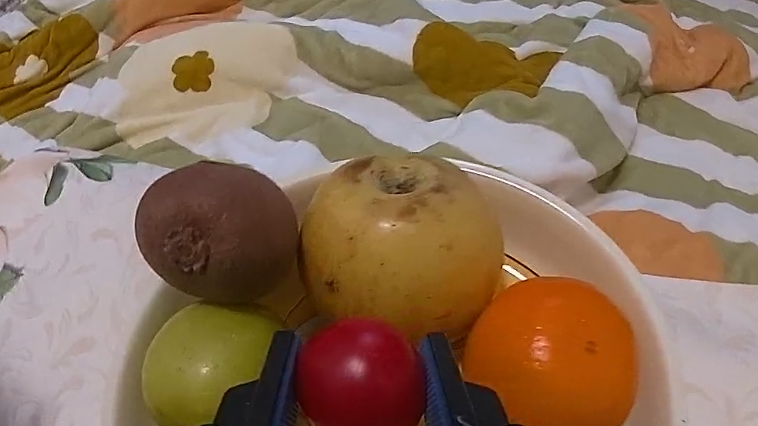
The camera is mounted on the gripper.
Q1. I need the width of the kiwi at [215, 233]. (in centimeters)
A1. ~5.2 cm

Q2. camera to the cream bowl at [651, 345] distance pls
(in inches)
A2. ~5.4 in

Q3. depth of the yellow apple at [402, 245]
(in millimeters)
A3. ~138 mm

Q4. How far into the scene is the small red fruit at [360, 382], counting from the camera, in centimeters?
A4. ~9.9 cm

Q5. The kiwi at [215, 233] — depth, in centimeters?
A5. ~13.0 cm

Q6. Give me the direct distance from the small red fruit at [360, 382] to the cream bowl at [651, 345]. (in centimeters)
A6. ~10.8 cm

